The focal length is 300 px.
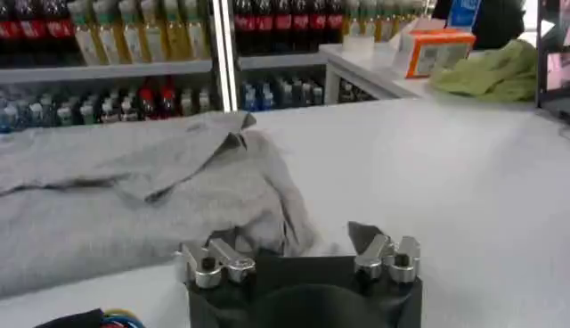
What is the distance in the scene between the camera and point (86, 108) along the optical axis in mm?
1090

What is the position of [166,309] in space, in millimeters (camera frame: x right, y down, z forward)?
(-76, 87, 181)

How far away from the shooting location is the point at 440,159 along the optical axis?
1.137 ft

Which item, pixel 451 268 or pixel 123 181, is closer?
pixel 451 268

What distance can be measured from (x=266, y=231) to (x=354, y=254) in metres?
0.07

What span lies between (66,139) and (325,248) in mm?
365

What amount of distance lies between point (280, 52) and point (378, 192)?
1008 millimetres

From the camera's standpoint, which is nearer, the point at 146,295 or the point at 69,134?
the point at 146,295

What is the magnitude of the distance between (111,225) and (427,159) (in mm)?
334

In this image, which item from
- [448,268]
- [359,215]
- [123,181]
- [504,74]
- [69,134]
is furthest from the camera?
[504,74]

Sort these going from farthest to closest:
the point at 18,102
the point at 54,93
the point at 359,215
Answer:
the point at 54,93 → the point at 18,102 → the point at 359,215

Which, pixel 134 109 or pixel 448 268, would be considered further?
pixel 134 109

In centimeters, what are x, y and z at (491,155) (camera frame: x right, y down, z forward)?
(24.7, -1.7, 35.6)

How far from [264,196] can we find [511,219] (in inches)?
8.69

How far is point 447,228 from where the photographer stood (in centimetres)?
24.6

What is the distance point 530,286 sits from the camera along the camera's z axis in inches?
7.81

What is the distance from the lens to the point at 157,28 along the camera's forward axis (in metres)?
1.02

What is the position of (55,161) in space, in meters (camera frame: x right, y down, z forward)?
(-0.265, -0.009, 0.331)

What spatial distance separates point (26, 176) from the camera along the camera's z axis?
0.30m

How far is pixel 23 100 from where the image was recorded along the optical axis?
3.686 ft

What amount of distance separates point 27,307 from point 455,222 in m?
0.32

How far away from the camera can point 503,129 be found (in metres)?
0.42

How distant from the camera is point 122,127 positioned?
0.41m
